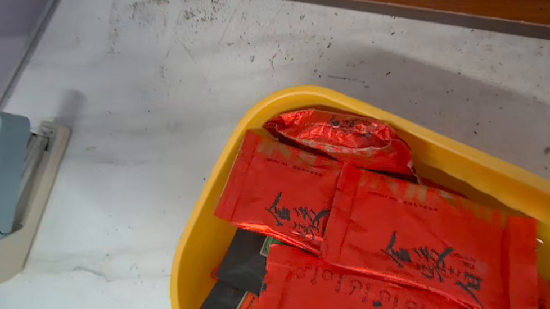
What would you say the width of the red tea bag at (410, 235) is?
Just about 2.0 inches.
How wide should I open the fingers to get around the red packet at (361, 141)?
Around 1.0 inches across.
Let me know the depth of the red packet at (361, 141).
Approximately 8.0 inches.
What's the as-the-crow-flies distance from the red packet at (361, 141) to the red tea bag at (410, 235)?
2.1 inches
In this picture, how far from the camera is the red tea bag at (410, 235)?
Estimated at 7.9 inches.
